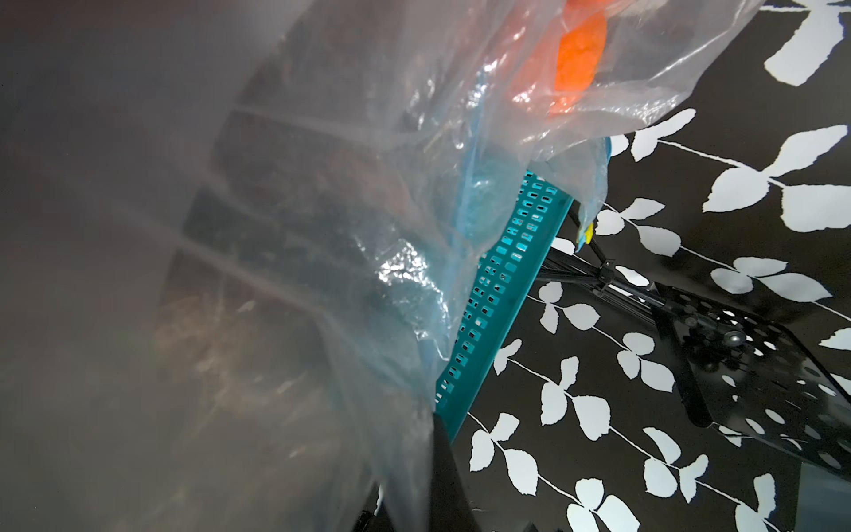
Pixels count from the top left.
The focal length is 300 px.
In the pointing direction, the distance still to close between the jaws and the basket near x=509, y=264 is 6.6 inches.
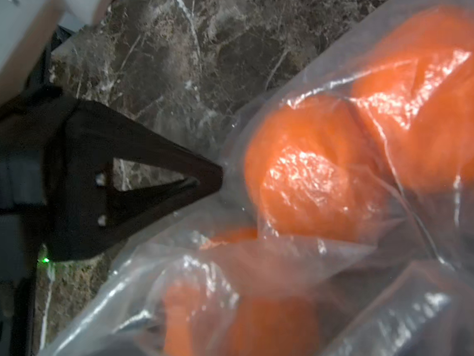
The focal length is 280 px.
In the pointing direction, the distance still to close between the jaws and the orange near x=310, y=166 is 2.0 inches.
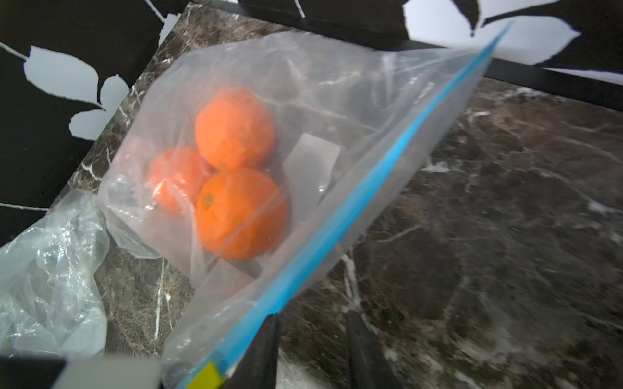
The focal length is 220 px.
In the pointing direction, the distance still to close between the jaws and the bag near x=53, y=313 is 4.8 inches.
